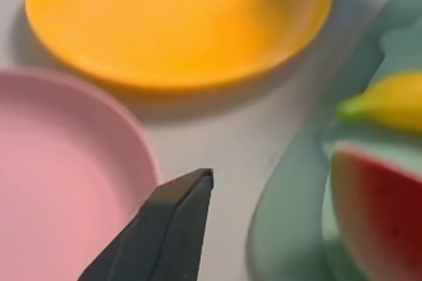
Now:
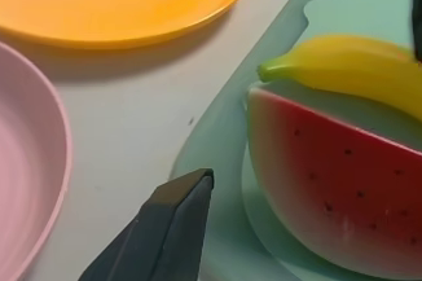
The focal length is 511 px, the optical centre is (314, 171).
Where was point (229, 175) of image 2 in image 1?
[308, 218]
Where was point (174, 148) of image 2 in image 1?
[255, 190]
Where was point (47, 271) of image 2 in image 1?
out of view
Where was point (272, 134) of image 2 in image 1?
[357, 190]
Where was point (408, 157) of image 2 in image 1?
out of view
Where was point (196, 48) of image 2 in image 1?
[274, 86]
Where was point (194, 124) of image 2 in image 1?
[275, 165]
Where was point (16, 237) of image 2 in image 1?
out of view
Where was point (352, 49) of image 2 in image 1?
out of view
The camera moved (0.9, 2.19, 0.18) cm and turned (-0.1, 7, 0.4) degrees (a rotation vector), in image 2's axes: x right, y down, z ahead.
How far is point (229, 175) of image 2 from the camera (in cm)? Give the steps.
Same point in image 1: (308, 218)
Lens distortion: small
Corrected for the turn = (308, 218) rotated by (0.1, -7, -0.4) degrees = (245, 218)
Disparity in y = 218 - 175 = 43 px
Pixels from centre = 218 - 171 = 47 px
Depth = (focal length * move down - pixels from centre * move ahead) / disparity = (511 * 2.19 - 47 * 0.18) / 43 = (1119.09 - 8.46) / 43 = 1110.63 / 43 = 25.8 cm
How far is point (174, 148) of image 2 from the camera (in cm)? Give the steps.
Same point in image 1: (255, 190)
Lens distortion: small
Corrected for the turn = (255, 190) rotated by (0.1, -7, -0.4) degrees = (191, 190)
Disparity in y = 190 - 148 = 42 px
Pixels from centre = 190 - 171 = 19 px
Depth = (focal length * move down - pixels from centre * move ahead) / disparity = (511 * 2.19 - 19 * 0.18) / 42 = (1119.09 - 3.42) / 42 = 1115.67 / 42 = 26.6 cm
